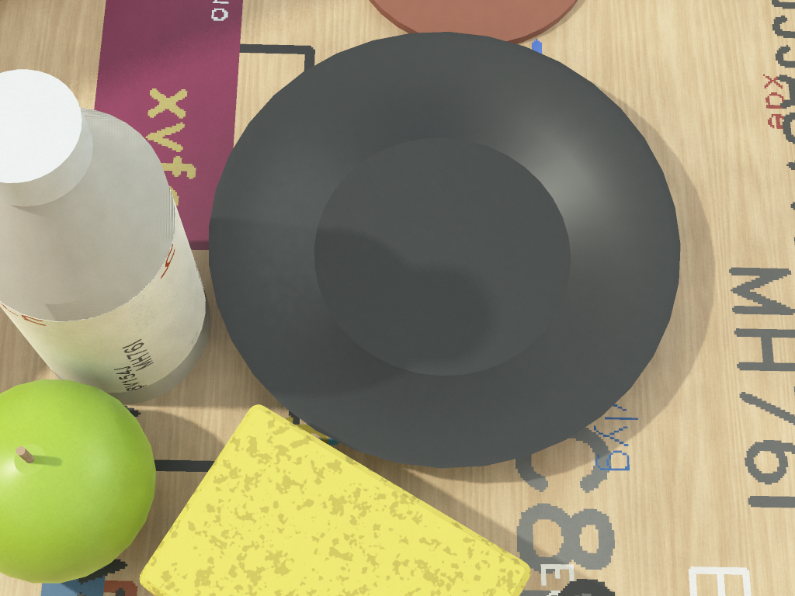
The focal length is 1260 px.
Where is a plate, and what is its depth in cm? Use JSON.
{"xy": [444, 250], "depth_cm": 43.8}
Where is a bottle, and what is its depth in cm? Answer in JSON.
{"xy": [93, 246], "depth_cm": 32.0}
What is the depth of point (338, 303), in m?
0.43
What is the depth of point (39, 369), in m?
0.42
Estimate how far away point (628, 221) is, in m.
0.43
